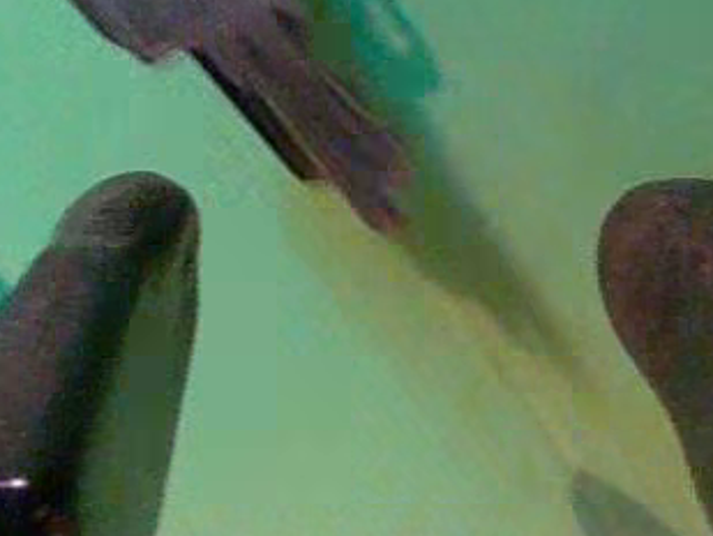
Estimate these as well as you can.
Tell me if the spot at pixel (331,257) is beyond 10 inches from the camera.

no

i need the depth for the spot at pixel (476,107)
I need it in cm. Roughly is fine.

Looks like 11 centimetres.

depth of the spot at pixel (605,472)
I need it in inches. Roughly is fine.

About 6 inches from the camera.

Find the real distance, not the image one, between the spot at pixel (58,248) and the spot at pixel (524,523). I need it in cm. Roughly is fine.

It's about 10 centimetres.

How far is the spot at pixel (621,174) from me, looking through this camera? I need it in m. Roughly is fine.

Estimated at 0.11 metres.

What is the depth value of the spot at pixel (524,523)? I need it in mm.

That's 159 millimetres.

